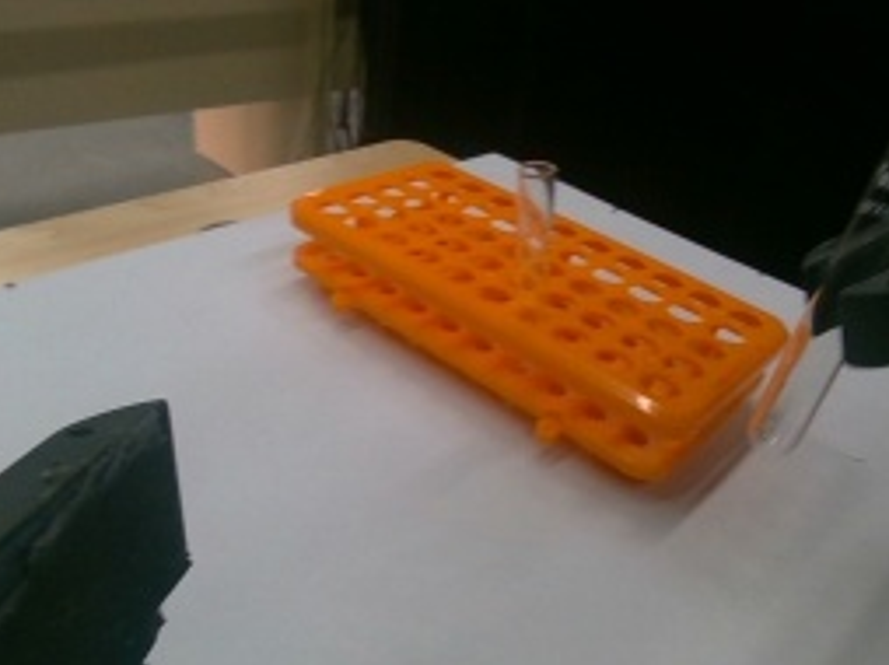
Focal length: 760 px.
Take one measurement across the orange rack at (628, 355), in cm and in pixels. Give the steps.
Real span ≈ 24.6 cm
Edges: (291, 205), (732, 412)
Span in the image = √((732 − 291)² + (412 − 205)²) = 487 px
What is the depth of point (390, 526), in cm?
30.0
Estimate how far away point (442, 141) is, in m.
1.51
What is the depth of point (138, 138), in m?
2.30
